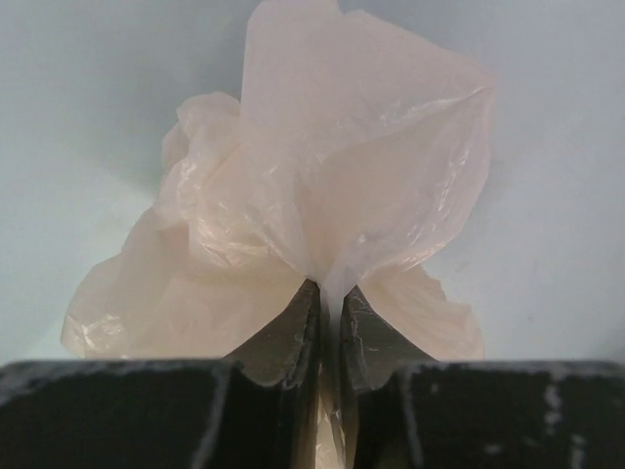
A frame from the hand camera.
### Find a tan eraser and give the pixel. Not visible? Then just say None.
None

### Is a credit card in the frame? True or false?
false

